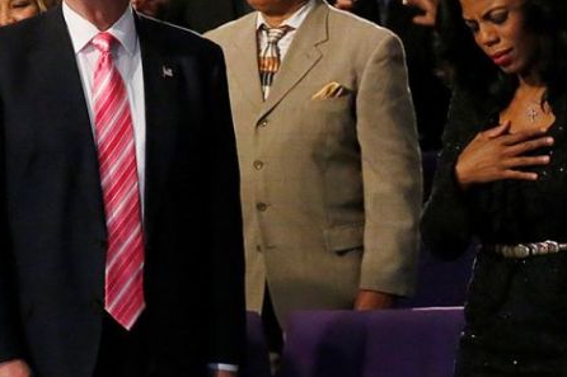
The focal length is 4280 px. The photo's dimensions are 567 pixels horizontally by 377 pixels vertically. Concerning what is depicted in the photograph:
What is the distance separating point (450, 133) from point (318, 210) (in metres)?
3.01

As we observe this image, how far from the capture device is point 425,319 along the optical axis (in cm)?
1197

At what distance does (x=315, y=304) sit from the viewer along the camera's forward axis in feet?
41.6

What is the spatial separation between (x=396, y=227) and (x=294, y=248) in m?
0.46

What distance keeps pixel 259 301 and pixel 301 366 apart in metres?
0.97

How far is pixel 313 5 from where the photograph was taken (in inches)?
505

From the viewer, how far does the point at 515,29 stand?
30.1 feet

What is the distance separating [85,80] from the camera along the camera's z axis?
9.18 meters

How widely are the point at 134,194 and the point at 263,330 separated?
10.7ft

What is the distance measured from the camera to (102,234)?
9.00 meters

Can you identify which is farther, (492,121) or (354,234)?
(354,234)

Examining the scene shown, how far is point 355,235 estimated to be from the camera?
1257cm

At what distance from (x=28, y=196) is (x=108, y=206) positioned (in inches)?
6.8

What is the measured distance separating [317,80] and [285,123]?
6.1 inches

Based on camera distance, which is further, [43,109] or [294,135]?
[294,135]

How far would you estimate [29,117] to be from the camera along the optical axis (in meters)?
8.99

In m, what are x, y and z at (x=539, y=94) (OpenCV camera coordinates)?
(0.56, -0.21, 9.34)

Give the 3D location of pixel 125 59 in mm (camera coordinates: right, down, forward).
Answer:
(-343, -281, 9266)

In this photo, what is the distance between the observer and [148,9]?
1517cm

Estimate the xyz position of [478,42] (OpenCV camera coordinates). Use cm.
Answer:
(43, -32, 932)

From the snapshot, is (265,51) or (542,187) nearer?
(542,187)
